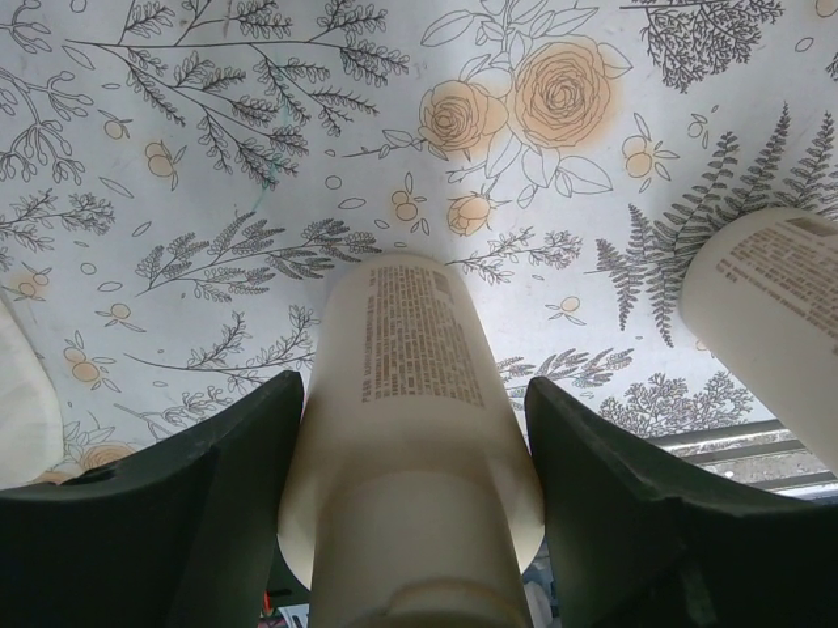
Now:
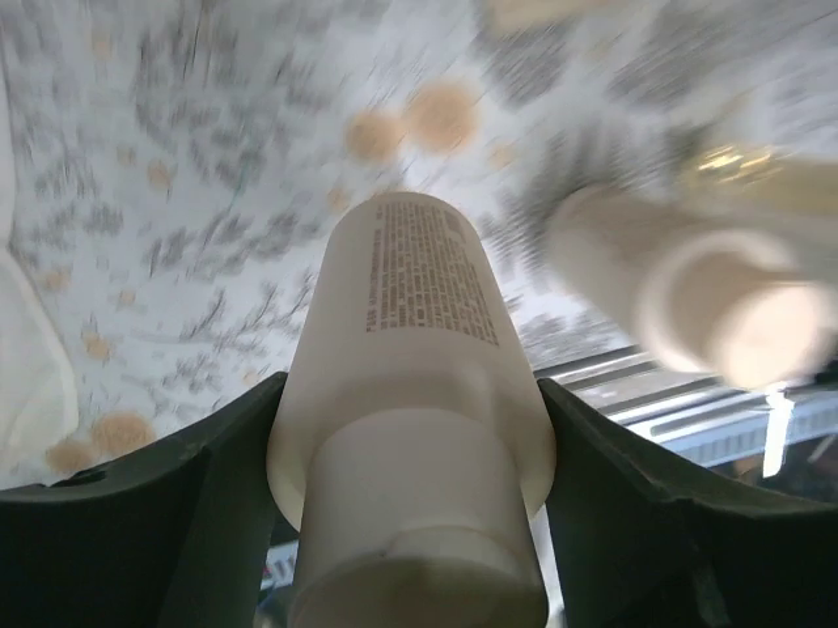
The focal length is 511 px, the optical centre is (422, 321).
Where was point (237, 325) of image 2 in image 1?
[259, 356]
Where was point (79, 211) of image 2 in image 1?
[56, 199]
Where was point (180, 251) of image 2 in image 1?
[187, 260]
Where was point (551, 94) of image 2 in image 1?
[735, 71]
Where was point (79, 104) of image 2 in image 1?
[49, 49]
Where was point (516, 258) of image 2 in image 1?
[636, 301]
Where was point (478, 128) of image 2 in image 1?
[615, 116]
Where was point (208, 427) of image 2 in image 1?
on the gripper
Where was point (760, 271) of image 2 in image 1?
out of view
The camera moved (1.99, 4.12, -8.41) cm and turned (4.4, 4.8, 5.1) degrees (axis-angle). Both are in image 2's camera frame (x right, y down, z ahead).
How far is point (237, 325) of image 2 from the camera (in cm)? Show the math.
Match in image 1: (259, 356)
Lens distortion: small
Corrected for the turn = (259, 356) rotated by (-4.4, -4.8, -5.1) degrees = (214, 414)
Parallax in y = 414 - 325 = 89 px
Pixels from centre = 414 - 321 = 93 px
Depth = (focal length * move down - pixels from centre * move ahead) / parallax = (511 * 4.12 - 93 * (-8.41)) / 89 = (2105.32 - (-782.13)) / 89 = 2887.45 / 89 = 32.4 cm
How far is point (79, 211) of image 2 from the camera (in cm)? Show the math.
Match in image 1: (56, 199)
Lens distortion: small
Corrected for the turn = (56, 199) rotated by (-4.4, -4.8, -5.1) degrees = (-16, 269)
Parallax in x = -16 - 79 = -95 px
Pixels from centre = -16 - 422 = -438 px
Depth = (focal length * move right - pixels from centre * move ahead) / parallax = (511 * 1.99 - (-438) * (-8.41)) / (-95) = (1016.89 - 3683.58) / (-95) = -2666.69 / (-95) = 28.1 cm
